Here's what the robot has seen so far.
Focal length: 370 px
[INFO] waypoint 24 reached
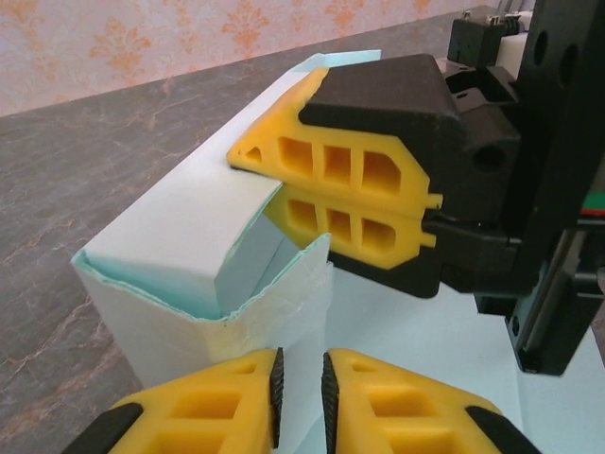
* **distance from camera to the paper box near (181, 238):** 8.8 cm
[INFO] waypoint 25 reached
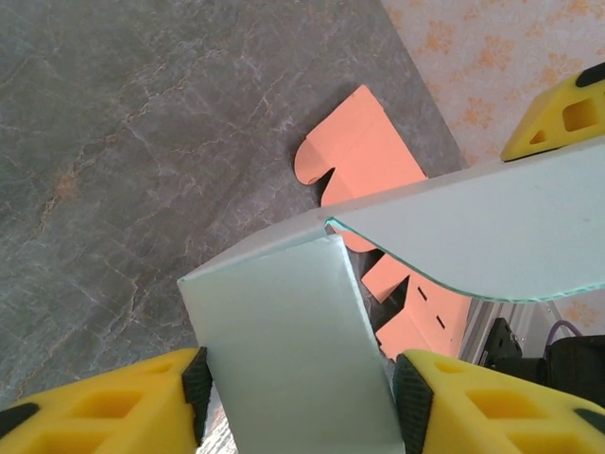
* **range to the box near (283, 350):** 8.7 cm
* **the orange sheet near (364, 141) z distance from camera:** 41.2 cm
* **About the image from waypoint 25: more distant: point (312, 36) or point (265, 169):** point (312, 36)
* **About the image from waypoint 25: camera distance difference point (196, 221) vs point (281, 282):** 19.0 cm
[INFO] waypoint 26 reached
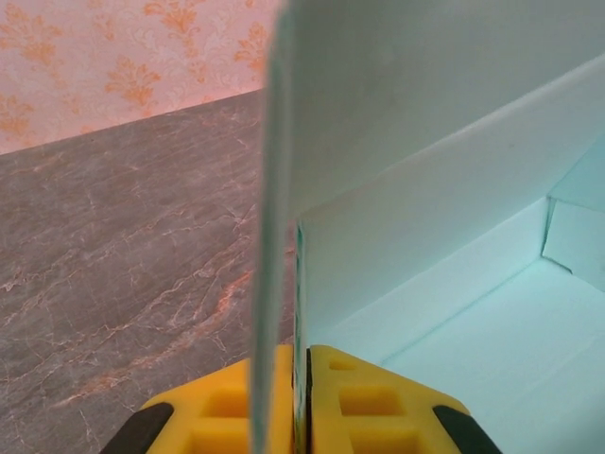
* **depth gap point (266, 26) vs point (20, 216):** 6.9 cm
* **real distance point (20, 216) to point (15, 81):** 16.3 cm
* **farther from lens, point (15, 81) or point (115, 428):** point (15, 81)
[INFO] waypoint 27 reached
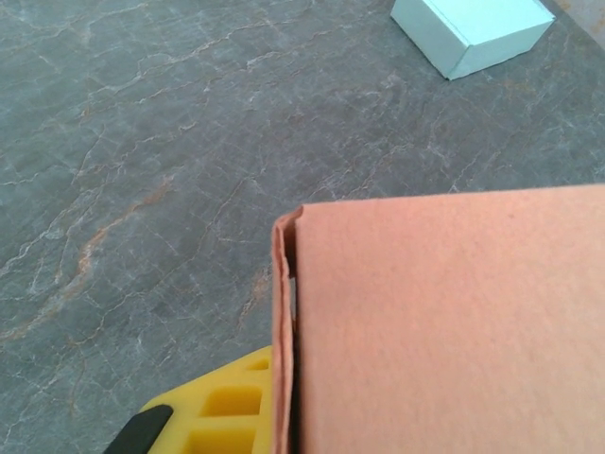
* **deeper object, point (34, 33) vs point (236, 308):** point (34, 33)
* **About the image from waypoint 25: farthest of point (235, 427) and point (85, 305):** point (85, 305)
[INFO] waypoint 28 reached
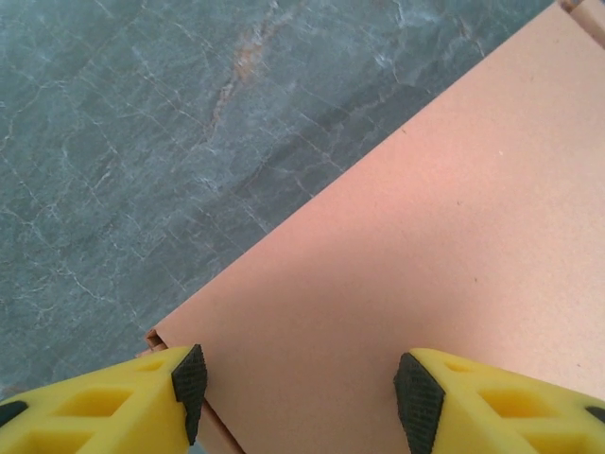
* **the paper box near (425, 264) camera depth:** 9.8 cm
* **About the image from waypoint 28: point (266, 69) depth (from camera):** 14.5 cm
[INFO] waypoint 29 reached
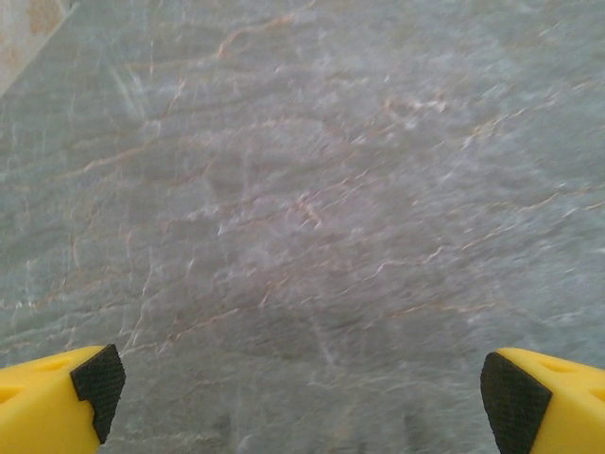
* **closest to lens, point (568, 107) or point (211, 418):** point (211, 418)
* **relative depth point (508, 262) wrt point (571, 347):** 2.2 cm
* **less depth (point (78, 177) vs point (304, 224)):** point (304, 224)
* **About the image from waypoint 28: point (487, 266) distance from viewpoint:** 9.8 cm
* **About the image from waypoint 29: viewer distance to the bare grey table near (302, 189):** 19.6 cm
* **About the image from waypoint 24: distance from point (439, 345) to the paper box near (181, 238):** 16.6 cm
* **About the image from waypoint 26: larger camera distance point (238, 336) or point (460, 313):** point (238, 336)
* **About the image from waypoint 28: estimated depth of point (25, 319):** 13.9 cm
